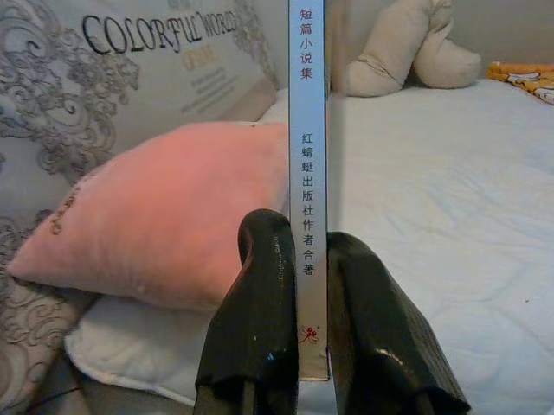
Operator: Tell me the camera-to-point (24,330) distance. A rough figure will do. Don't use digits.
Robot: Thirty-five centimetres
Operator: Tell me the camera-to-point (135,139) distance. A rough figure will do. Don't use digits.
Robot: Sixty centimetres
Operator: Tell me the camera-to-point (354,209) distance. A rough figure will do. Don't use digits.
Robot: Fifty-five centimetres
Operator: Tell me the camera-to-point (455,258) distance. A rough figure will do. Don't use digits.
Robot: Forty-three centimetres
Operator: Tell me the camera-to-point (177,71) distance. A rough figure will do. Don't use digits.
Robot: Seventy-six centimetres
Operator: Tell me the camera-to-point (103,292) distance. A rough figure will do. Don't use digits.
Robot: Thirty-seven centimetres
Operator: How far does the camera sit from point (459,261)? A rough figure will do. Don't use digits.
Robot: Forty-two centimetres
